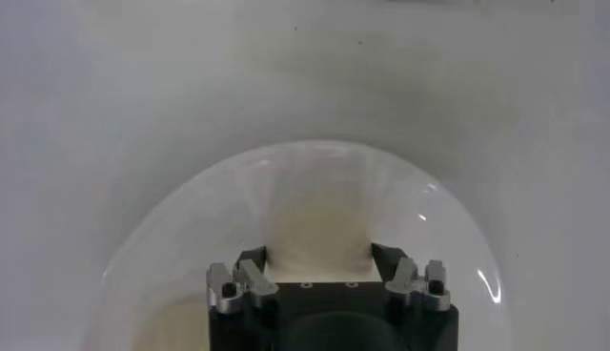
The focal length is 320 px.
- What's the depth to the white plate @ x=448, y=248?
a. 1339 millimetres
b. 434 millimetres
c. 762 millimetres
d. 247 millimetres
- d. 247 millimetres
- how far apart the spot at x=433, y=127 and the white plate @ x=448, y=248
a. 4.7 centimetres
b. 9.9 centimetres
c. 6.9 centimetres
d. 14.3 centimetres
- b. 9.9 centimetres
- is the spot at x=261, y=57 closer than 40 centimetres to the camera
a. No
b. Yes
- b. Yes
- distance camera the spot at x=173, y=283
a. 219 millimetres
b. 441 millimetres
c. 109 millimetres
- a. 219 millimetres
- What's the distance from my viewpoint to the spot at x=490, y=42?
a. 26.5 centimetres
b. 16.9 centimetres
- a. 26.5 centimetres
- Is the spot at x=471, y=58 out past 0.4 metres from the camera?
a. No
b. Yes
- a. No
